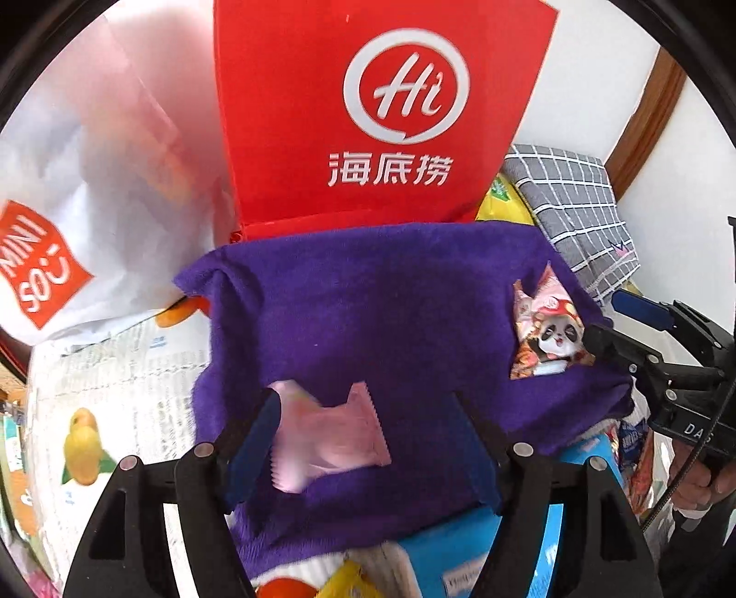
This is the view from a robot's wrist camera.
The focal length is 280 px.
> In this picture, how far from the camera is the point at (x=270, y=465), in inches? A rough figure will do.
5 in
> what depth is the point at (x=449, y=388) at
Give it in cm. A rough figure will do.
19 cm
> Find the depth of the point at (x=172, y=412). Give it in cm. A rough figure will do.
15 cm
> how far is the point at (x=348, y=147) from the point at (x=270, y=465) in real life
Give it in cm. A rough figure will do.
20 cm
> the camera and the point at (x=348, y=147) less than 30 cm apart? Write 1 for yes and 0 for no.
1
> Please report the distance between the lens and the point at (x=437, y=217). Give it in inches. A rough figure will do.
9 in
